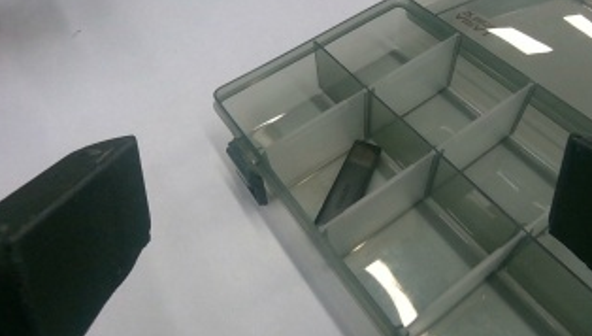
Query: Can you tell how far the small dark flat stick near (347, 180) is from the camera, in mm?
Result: Close to 211 mm.
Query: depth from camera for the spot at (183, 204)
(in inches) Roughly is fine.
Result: 9 in, roughly.
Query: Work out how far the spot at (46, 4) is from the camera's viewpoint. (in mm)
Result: About 354 mm from the camera.
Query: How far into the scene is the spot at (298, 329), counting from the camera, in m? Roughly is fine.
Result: Roughly 0.18 m from the viewpoint.
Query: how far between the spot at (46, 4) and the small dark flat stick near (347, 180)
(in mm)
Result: Best guess: 314 mm.
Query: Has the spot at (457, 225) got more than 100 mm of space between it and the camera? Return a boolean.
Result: true
